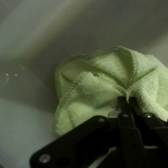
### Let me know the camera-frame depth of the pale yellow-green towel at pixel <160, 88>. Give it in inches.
6.3 inches

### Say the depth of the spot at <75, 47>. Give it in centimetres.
19.6 centimetres

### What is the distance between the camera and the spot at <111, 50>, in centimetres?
17.0 centimetres

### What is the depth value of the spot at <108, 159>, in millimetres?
87 millimetres

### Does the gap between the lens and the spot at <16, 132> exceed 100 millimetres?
Yes

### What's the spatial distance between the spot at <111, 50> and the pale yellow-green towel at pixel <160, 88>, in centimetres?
6.1 centimetres

